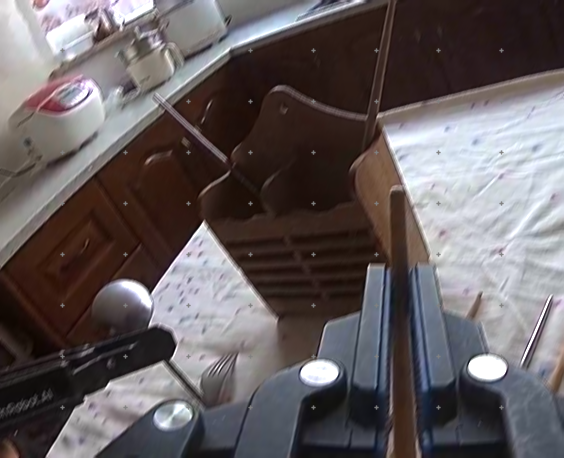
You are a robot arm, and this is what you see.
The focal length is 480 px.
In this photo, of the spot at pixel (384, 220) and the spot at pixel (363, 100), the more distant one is the spot at pixel (363, 100).
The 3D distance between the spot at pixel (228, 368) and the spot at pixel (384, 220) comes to 201 mm.
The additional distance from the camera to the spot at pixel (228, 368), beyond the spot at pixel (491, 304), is 88 mm.
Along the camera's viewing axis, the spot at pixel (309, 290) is 390 mm out.
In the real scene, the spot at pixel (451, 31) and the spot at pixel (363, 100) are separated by 386 mm, point to point.
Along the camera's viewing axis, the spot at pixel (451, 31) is 1203 mm out.
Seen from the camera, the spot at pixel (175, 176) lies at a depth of 1406 mm.
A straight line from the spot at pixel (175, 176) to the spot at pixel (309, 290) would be 1092 mm long.
